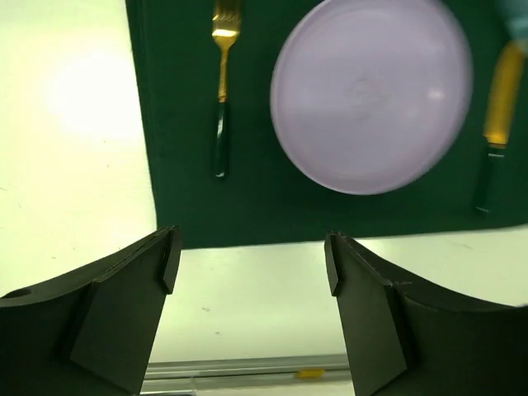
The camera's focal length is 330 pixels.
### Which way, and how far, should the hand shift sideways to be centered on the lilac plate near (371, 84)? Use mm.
114 mm to the right

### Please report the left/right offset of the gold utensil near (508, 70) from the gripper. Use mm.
264 mm to the right

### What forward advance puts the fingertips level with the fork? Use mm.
240 mm

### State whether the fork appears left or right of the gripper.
Left

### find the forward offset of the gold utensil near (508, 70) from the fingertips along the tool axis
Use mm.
244 mm

